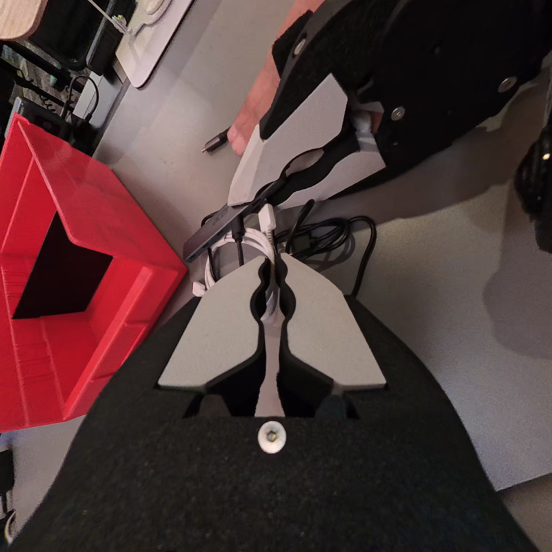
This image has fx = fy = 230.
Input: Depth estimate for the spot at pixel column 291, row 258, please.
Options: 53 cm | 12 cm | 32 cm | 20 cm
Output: 12 cm
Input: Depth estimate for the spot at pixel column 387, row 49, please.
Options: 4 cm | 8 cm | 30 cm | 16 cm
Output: 8 cm
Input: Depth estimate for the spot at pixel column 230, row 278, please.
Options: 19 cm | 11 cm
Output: 11 cm
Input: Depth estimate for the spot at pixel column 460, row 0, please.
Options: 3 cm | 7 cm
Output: 7 cm
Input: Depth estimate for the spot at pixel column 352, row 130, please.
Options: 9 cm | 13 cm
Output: 13 cm
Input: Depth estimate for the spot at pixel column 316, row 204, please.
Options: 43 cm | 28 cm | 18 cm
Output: 18 cm
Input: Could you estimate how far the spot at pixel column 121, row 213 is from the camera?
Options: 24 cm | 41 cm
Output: 24 cm
